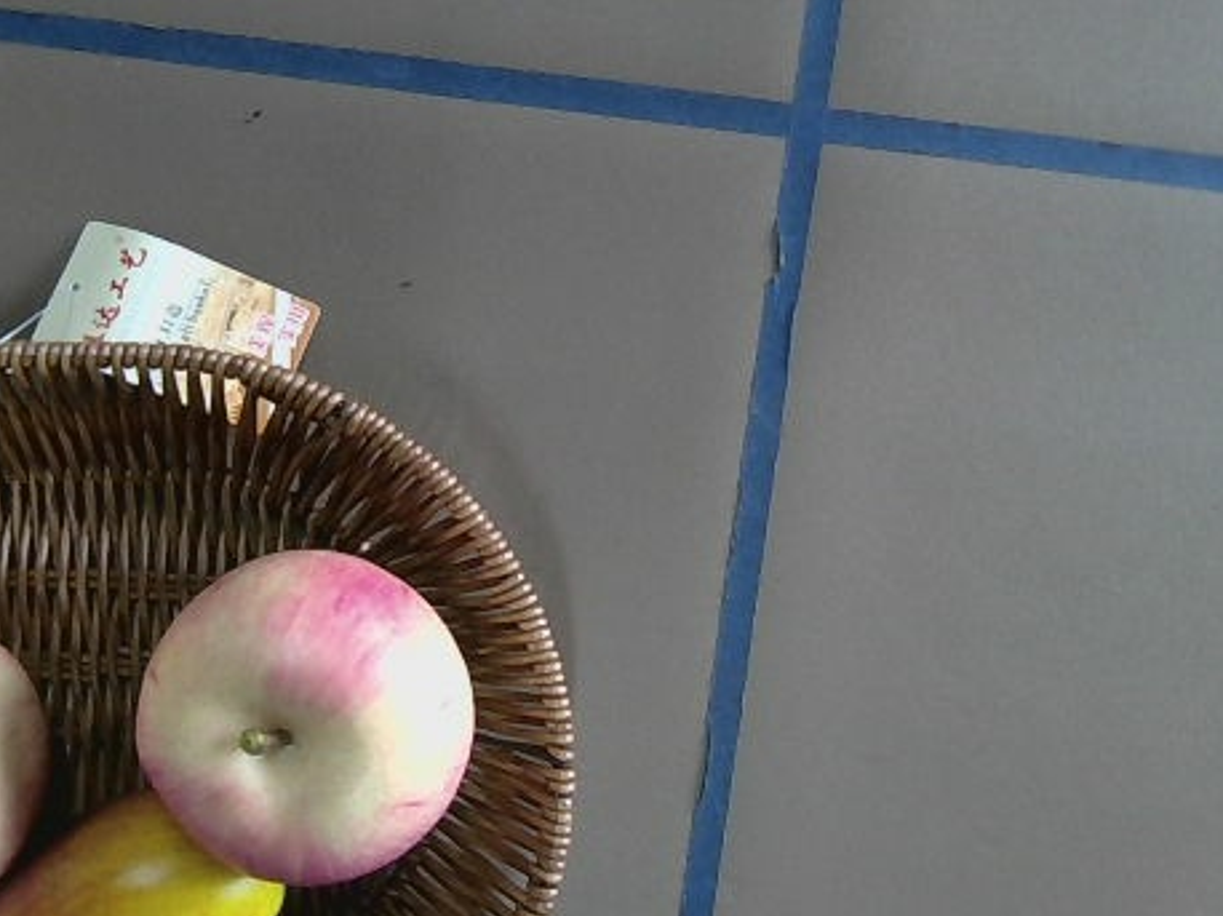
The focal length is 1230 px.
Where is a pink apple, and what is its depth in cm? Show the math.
Location: (305, 709)
Opposite edges: (209, 586), (406, 849)
Size in the image = √((406 - 209)² + (849 - 586)²) = 329 px
True size ≈ 7.8 cm
Distance from the camera = focal length × true size / size in the image = 1230 × 7.8 / 329 = 29.2 cm
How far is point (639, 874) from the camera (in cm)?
37.0
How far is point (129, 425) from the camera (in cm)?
33.6
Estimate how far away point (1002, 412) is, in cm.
36.0
